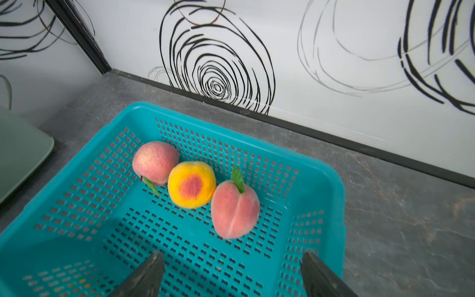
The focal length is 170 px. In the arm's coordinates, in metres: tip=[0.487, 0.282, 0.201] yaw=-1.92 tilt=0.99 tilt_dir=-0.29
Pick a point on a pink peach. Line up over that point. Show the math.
Pink peach: pixel (157, 157)
Spot straight below the gripper: (243, 247)
Gap right in the picture: about -0.135 m
Gap up in the picture: about 0.117 m
Picture right, in the arm's axes = (cos(yaw), sin(yaw)) = (cos(-1.92), sin(-1.92)) = (-0.342, -0.940)
Picture up, in the arm's axes = (-sin(yaw), cos(yaw)) = (0.940, -0.342)
Move = gap right * picture right + gap up * picture up = -0.135 * (-0.342, -0.940) + 0.117 * (0.940, -0.342) = (0.156, 0.087) m
Target = tip + move = (0.487, 0.282) + (0.156, 0.087) = (0.643, 0.369) m
Length of the move = sqrt(0.156^2 + 0.087^2) = 0.179 m
Already lined up (within 0.02 m)? 0.179 >= 0.02, so no
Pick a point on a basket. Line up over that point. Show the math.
Basket: pixel (91, 226)
Spot straight below the gripper: (243, 247)
Gap right in the picture: about -0.241 m
Gap up in the picture: about 0.024 m
Picture right, in the arm's axes = (cos(yaw), sin(yaw)) = (cos(-1.92), sin(-1.92)) = (-0.342, -0.940)
Picture up, in the arm's axes = (-sin(yaw), cos(yaw)) = (0.940, -0.342)
Move = gap right * picture right + gap up * picture up = -0.241 * (-0.342, -0.940) + 0.024 * (0.940, -0.342) = (0.105, 0.218) m
Target = tip + move = (0.487, 0.282) + (0.105, 0.218) = (0.592, 0.500) m
Length of the move = sqrt(0.105^2 + 0.218^2) = 0.242 m
Already lined up (within 0.02 m)? 0.242 >= 0.02, so no
